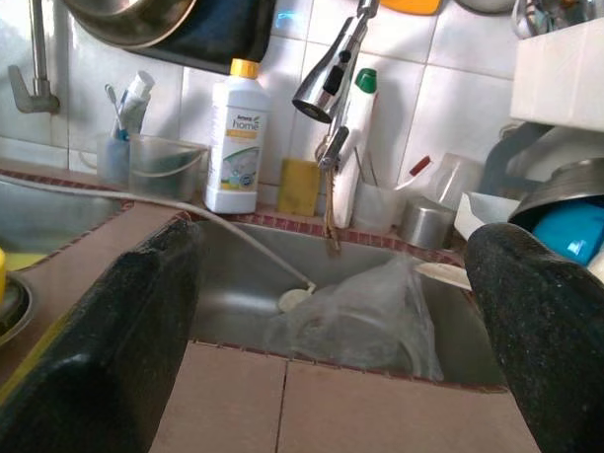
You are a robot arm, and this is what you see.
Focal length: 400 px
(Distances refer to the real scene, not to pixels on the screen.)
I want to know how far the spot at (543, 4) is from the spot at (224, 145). 425 millimeters.
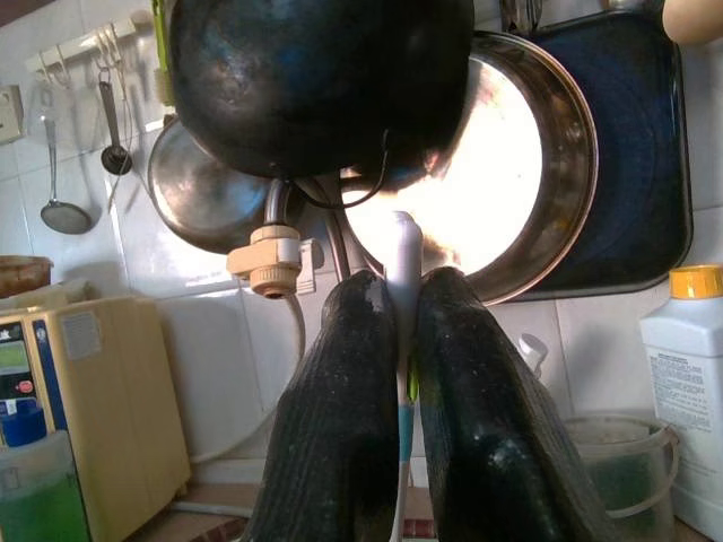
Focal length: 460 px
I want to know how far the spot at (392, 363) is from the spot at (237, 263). 322 millimeters.
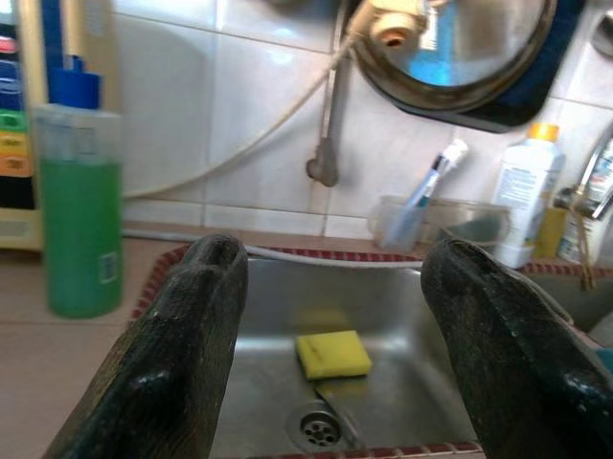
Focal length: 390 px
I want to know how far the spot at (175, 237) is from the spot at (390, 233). 314 millimeters.
